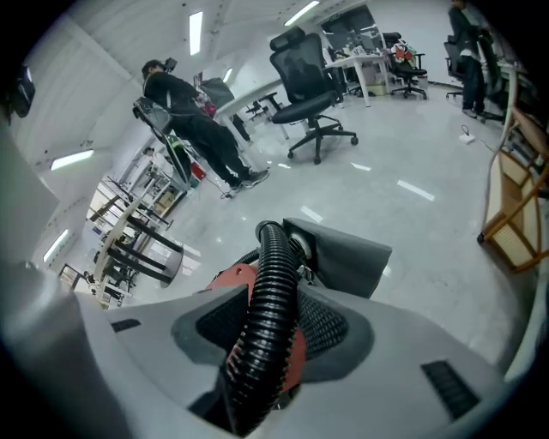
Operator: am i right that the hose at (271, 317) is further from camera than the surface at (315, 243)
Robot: no
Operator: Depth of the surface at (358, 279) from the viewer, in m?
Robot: The range from the camera to the surface at (358, 279) is 0.177 m.
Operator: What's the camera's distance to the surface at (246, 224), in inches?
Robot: Relative to the camera, the surface at (246, 224) sits at a depth of 39.3 in.
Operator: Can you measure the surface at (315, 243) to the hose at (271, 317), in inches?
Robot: Between the surface at (315, 243) and the hose at (271, 317), the distance is 5.4 in.
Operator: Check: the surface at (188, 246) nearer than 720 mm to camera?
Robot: no
